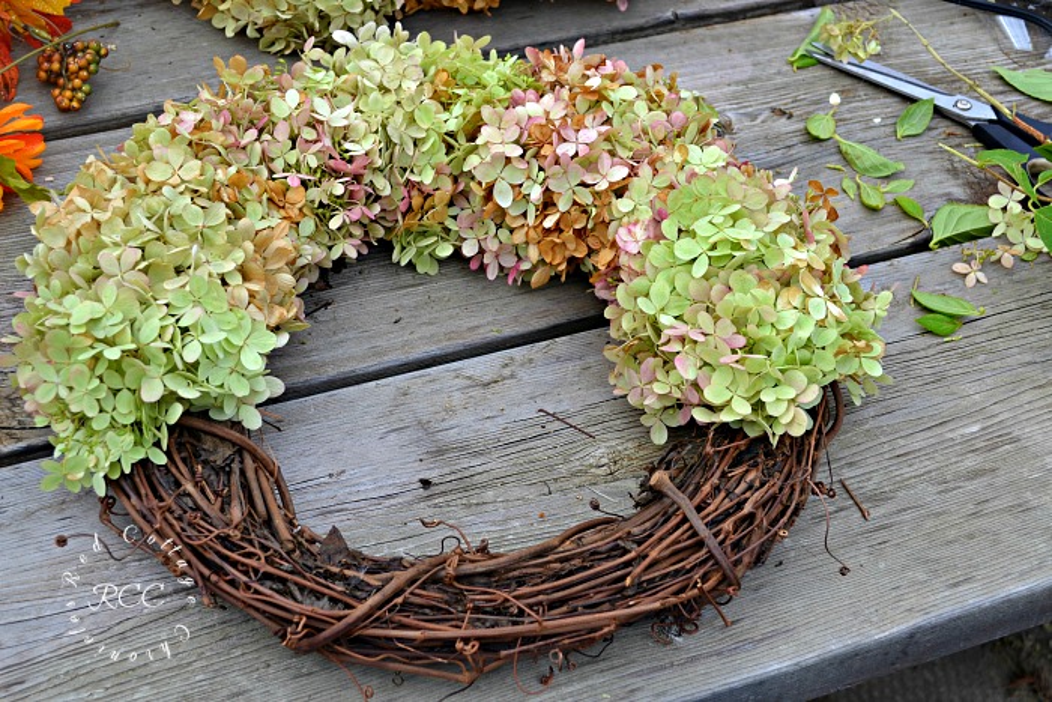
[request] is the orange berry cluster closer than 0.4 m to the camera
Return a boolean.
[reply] false
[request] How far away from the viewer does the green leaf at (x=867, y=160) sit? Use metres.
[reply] It's roughly 0.930 m from the lens.
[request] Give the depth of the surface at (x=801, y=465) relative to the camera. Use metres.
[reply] The camera is 0.763 m from the surface at (x=801, y=465).
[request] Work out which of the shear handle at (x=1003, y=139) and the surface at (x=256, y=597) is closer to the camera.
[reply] It's the surface at (x=256, y=597).
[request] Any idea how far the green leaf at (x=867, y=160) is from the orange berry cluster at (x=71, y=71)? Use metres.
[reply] Straight line: 0.495 m.
